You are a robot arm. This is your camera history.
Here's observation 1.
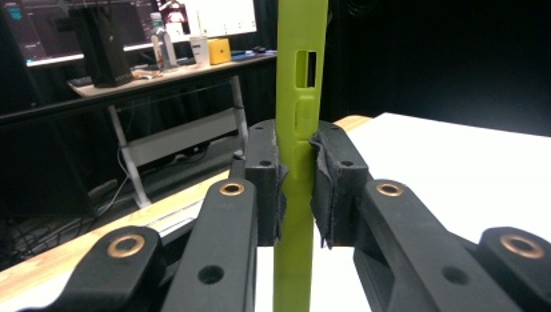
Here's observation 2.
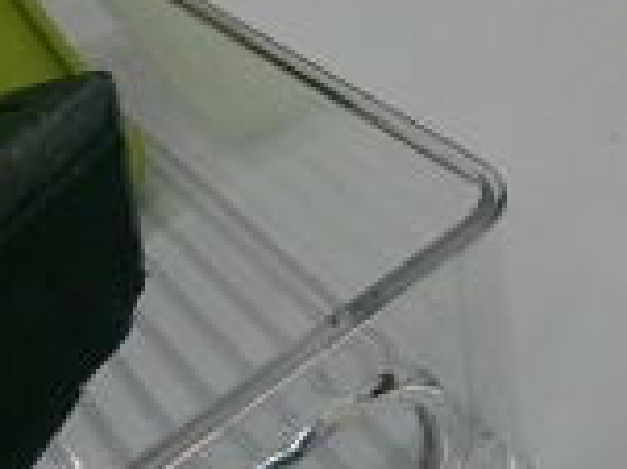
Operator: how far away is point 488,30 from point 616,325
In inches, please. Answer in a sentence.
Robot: Taking depth into account, point 616,325 and point 488,30 are 5.3 inches apart.
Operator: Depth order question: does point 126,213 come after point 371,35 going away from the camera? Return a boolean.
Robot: False
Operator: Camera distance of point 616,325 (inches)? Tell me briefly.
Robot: Point 616,325 sits 7.6 inches from the camera.
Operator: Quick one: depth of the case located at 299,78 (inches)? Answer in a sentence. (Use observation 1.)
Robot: The case located at 299,78 lies at roughly 3.9 inches from the camera.
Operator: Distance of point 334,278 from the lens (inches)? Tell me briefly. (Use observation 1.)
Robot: Point 334,278 is at a depth of 11.3 inches.
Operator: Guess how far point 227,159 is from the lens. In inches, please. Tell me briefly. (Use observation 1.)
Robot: From the lens, point 227,159 is about 81.9 inches away.
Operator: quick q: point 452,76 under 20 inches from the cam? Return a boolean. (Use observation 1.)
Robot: False
